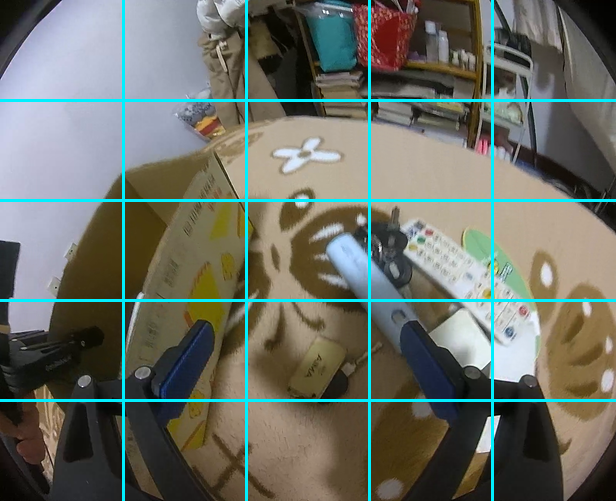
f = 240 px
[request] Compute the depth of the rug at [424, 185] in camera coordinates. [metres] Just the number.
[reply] 0.249
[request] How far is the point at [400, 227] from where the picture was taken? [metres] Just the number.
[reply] 0.215
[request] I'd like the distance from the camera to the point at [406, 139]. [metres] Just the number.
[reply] 0.311
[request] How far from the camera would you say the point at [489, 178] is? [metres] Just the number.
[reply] 0.237
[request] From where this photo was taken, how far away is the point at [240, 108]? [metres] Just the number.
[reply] 0.925
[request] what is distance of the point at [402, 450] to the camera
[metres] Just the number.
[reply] 0.123
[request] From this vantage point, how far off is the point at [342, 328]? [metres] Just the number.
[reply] 0.189
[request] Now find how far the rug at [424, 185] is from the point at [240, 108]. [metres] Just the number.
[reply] 1.009
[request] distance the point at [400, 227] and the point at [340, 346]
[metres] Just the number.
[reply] 0.123
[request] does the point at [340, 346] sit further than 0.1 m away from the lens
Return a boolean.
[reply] True
